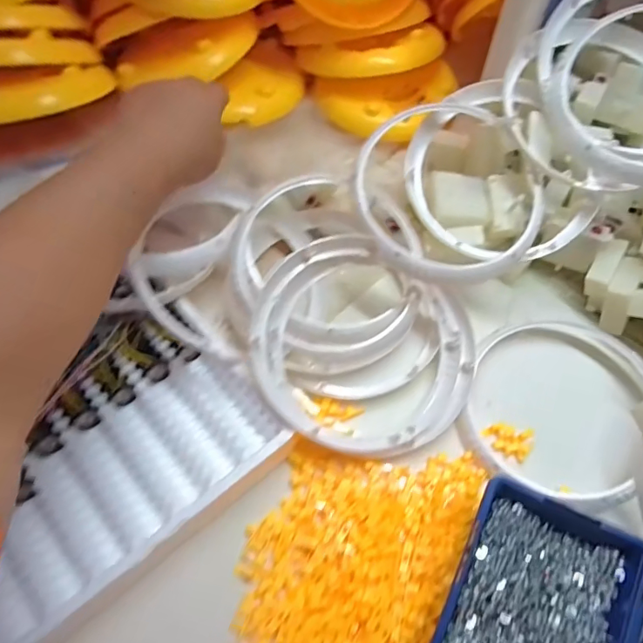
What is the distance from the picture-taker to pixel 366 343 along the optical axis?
44.3 cm

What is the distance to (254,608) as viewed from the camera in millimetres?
355

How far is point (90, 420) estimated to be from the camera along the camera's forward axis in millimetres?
419

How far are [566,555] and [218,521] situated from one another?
269mm

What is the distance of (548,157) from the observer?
1.558ft

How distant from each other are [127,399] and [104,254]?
0.153 metres

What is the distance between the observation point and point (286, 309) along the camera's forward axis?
431 millimetres

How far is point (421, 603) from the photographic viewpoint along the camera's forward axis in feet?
1.117

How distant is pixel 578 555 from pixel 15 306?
39.4cm

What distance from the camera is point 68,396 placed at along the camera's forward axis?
0.416 m

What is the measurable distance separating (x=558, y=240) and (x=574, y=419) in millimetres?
174

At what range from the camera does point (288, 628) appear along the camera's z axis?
1.114 ft

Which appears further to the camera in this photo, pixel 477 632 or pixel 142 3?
pixel 142 3

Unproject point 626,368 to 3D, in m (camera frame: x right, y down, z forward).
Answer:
(0.287, 0.045, 0.434)

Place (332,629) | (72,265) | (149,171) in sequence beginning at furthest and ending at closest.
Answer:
(149,171) > (332,629) > (72,265)

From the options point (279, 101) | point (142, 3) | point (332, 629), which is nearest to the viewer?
point (332, 629)

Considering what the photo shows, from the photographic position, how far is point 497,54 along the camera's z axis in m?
0.463

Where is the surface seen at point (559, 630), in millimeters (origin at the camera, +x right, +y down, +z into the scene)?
(163, 212, 309)

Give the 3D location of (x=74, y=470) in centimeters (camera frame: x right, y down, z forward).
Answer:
(-19.6, 12.0, 40.0)

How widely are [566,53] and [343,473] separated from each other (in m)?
0.437

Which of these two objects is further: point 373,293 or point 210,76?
point 210,76

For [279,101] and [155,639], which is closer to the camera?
[155,639]

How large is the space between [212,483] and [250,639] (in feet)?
0.372
